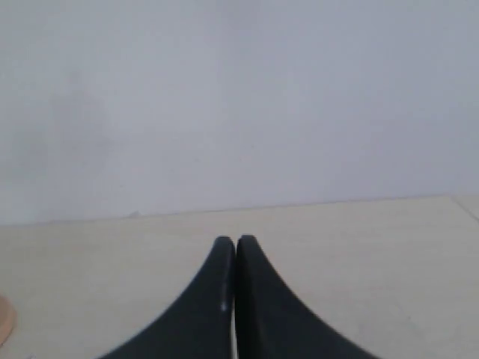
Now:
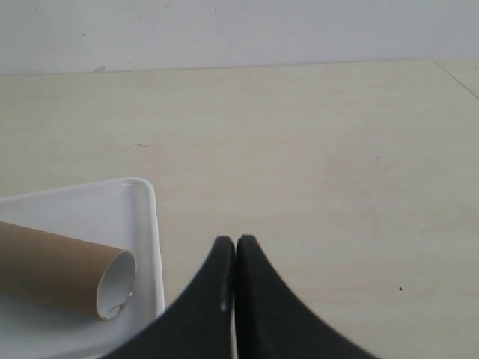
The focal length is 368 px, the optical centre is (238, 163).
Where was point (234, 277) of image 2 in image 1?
on the gripper
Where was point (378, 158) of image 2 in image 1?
[414, 317]
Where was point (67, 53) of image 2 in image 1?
[110, 202]
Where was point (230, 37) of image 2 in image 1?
[256, 183]
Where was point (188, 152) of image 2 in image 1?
hidden
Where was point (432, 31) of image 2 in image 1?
[449, 170]
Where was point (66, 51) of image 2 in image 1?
[109, 201]
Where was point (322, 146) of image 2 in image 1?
[355, 302]
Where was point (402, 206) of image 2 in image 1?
out of view
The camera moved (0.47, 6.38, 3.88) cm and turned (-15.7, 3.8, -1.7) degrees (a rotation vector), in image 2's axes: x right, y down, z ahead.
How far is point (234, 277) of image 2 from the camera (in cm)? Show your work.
In image 1: it moves with the camera, so can't triangulate
Depth by eye ~ 9.5 cm
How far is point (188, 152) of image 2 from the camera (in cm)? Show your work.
In image 1: hidden, so can't triangulate
Depth by eye ~ 45.3 cm
